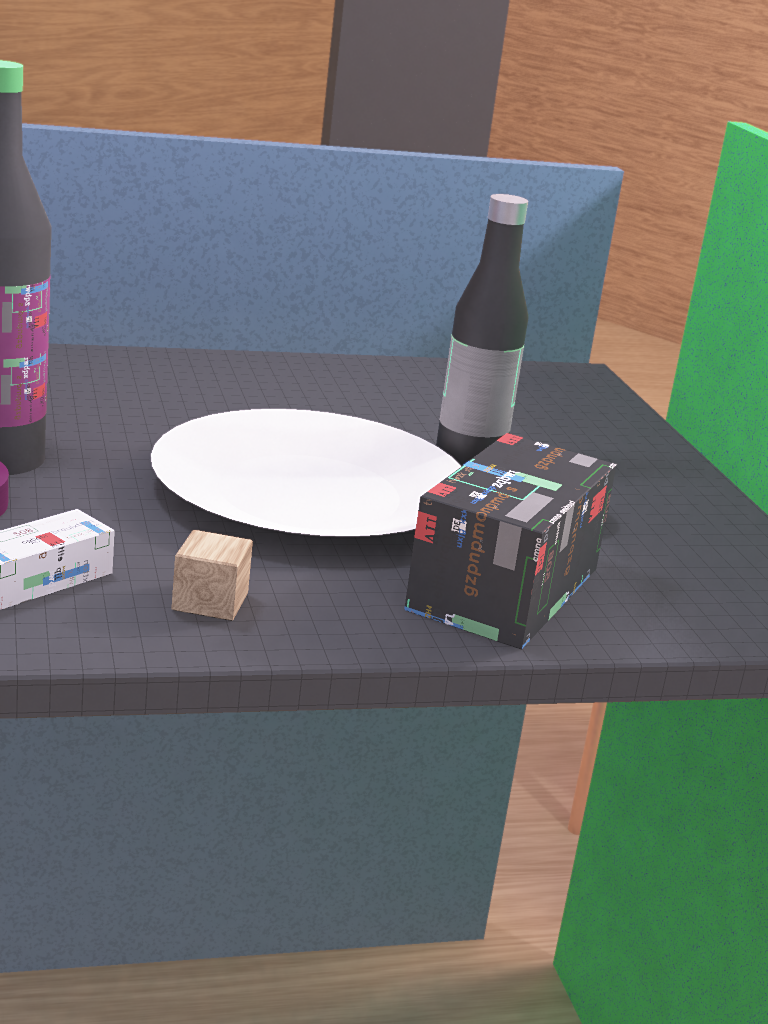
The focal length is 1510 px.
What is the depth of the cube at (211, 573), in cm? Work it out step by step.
Actual size ≈ 5.5 cm
Edges: (204, 615), (218, 534)
Apparent size = √((218 - 204)² + (615 - 534)²) = 82 px
Depth = focal length · actual size / apparent size = 1510 · 5.5 / 82 = 101.3 cm
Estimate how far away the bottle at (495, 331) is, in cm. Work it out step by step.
Actual size ≈ 5.8 cm
Edges: (453, 325), (524, 336)
Apparent size = √((524 - 453)² + (336 - 325)²) = 72 px
Depth = focal length · actual size / apparent size = 1510 · 5.8 / 72 = 121.6 cm
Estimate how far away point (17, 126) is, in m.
1.08
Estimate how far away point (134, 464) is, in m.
1.21
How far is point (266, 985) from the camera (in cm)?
186.9
